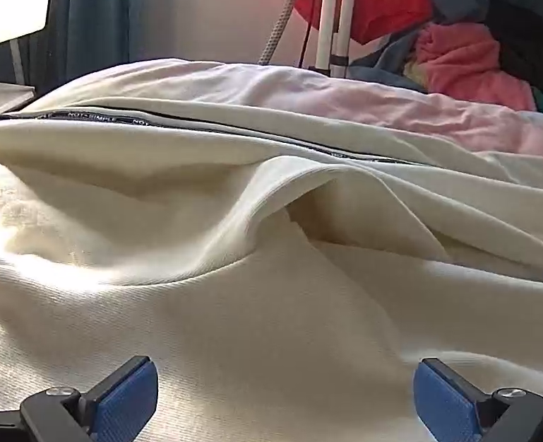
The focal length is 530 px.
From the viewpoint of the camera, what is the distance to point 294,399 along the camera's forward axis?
21.4 centimetres

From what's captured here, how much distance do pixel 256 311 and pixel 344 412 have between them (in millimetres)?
58

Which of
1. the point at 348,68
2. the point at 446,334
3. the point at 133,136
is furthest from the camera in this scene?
the point at 348,68

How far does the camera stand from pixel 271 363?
0.724ft

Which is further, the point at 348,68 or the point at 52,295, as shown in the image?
the point at 348,68

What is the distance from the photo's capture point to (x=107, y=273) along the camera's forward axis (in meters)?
0.25

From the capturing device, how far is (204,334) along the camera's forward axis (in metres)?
0.22

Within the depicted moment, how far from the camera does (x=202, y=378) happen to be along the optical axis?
0.21 m

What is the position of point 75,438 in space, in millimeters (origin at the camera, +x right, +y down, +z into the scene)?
(-34, 37, 80)

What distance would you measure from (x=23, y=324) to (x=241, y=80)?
0.38 metres

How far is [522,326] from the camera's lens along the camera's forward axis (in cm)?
24.4

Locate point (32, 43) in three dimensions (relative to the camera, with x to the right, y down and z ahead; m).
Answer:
(-0.817, -0.609, 1.601)

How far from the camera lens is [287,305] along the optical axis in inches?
9.08

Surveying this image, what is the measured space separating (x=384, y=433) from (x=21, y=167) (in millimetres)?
267

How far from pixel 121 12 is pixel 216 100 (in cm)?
131.9

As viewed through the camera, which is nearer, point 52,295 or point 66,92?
point 52,295

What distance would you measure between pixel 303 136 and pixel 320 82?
0.14 meters

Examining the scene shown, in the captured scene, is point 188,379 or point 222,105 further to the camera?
point 222,105

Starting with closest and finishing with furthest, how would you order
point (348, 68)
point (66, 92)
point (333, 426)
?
point (333, 426) → point (66, 92) → point (348, 68)

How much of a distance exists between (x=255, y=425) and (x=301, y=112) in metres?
0.36

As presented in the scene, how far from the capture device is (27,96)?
1.34m

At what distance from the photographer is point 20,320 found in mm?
211

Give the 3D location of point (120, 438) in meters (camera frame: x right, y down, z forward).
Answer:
(-0.036, 0.050, 0.112)
